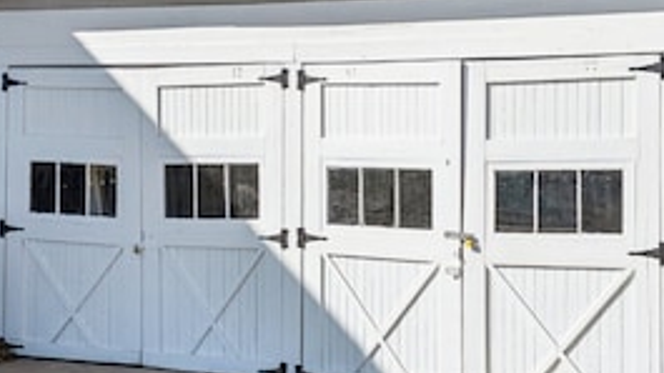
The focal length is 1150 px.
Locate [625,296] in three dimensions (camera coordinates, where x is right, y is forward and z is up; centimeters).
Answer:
(177, 687, -66)

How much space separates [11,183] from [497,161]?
12.9ft

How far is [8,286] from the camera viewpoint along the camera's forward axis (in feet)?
29.6

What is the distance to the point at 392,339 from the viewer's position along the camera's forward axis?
299 inches

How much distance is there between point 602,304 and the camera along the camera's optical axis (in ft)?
22.7

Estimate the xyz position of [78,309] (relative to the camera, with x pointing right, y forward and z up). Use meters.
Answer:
(-1.90, 8.78, -0.92)

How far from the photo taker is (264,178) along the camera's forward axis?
26.2ft

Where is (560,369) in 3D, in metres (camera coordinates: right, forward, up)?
(1.41, 7.05, -1.13)

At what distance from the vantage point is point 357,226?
25.2ft

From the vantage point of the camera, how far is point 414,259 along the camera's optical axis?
7470 mm

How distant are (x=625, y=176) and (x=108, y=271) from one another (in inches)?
154

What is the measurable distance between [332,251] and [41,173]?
2539mm

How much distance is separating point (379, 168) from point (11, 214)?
3.13 meters

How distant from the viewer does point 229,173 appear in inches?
321

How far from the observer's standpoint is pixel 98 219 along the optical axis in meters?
8.66

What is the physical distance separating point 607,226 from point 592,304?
48 centimetres

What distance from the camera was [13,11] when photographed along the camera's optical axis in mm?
8859

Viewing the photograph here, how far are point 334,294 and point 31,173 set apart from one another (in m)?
2.71
